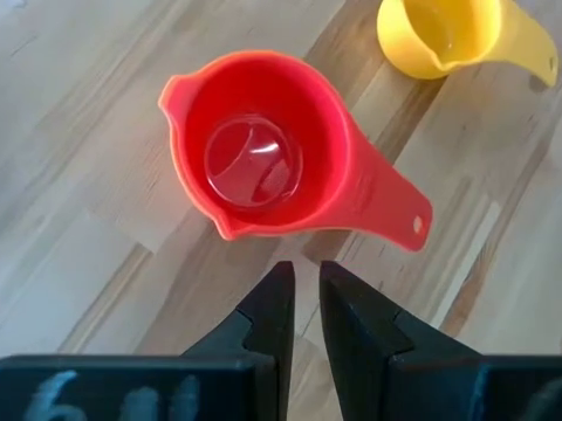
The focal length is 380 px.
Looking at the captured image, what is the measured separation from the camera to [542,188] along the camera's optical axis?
11.21 inches

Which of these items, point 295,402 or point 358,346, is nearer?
point 358,346

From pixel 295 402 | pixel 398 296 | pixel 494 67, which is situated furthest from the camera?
pixel 494 67

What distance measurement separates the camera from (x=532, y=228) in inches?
11.00

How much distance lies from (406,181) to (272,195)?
0.240 feet

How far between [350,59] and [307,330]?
17.4 cm

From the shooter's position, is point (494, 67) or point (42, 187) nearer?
point (42, 187)

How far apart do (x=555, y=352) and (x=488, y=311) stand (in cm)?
6.8

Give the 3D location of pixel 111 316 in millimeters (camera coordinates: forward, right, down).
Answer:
(196, -89, 56)

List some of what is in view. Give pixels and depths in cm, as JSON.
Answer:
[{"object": "red plastic cup", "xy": [254, 147], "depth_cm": 21.5}]

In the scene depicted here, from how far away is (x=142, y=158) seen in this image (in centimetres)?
20.7

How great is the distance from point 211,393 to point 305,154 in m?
0.178

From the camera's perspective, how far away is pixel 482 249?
266 millimetres

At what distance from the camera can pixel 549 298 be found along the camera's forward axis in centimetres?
27.9

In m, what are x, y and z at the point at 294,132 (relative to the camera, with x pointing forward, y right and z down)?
(0.206, 0.007, -0.042)

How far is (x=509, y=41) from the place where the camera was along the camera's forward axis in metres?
0.234

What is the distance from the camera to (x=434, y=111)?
10.33 inches

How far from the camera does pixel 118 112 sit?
0.672 ft
